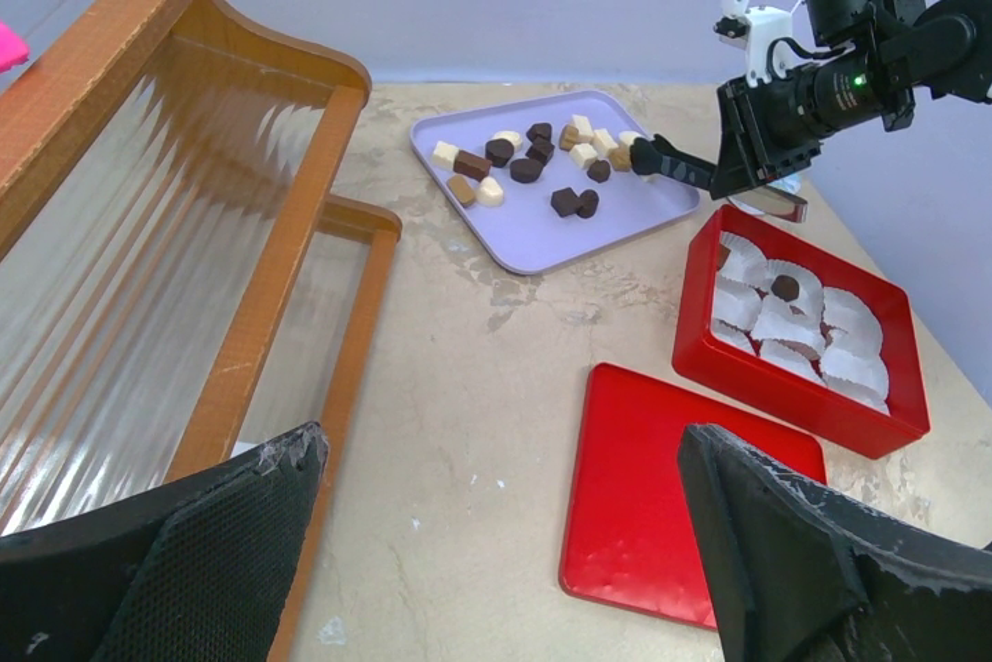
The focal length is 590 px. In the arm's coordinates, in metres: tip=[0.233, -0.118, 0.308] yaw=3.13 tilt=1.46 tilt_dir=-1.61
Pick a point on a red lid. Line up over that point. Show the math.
Red lid: pixel (633, 568)
Spot straight below the gripper: (390, 635)
Gap right in the picture ≈ 0.174 m
Gap up in the picture ≈ 0.055 m
Picture right, in the arm's axes = (cos(yaw), sin(yaw)) = (cos(3.13), sin(3.13)) = (-1.000, 0.012)
Picture up, in the arm's axes = (-sin(yaw), cos(yaw)) = (-0.012, -1.000)
Move = gap right × picture right + gap up × picture up = 0.174 × (-1.000, 0.012) + 0.055 × (-0.012, -1.000) = (-0.175, -0.053) m
Goal = tip + move = (0.233, -0.118) + (-0.175, -0.053) = (0.058, -0.171) m
Length of the move = √((-0.175)² + (-0.053)²) = 0.183 m
Already lined up (within 0.02 m)? 0.183 ≥ 0.02, so no
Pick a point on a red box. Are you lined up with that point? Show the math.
Red box: pixel (710, 362)
Spot straight below the gripper: (390, 635)
Gap right in the picture ≈ 0.249 m
Gap up in the picture ≈ 0.236 m
Picture right, in the arm's axes = (cos(yaw), sin(yaw)) = (cos(3.13), sin(3.13)) = (-1.000, 0.012)
Picture up, in the arm's axes = (-sin(yaw), cos(yaw)) = (-0.012, -1.000)
Move = gap right × picture right + gap up × picture up = 0.249 × (-1.000, 0.012) + 0.236 × (-0.012, -1.000) = (-0.252, -0.233) m
Goal = tip + move = (0.233, -0.118) + (-0.252, -0.233) = (-0.019, -0.351) m
Length of the move = √((-0.252)² + (-0.233)²) = 0.343 m
Lined up (within 0.02 m)? 0.343 ≥ 0.02, so no
